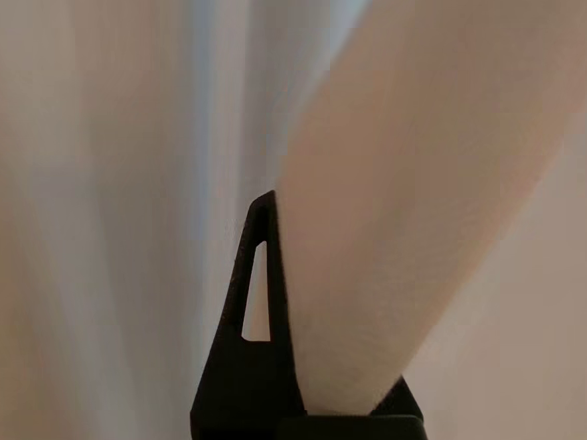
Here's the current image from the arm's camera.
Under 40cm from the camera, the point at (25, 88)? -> Yes.
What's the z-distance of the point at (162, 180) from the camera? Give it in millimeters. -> Looks like 221mm.
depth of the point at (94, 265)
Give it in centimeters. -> Somewhere near 24.5cm.
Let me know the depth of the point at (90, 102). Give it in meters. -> I'd estimate 0.197m.
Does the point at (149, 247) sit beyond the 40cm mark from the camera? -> No.
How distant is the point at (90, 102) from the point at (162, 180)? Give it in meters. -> approx 0.051m
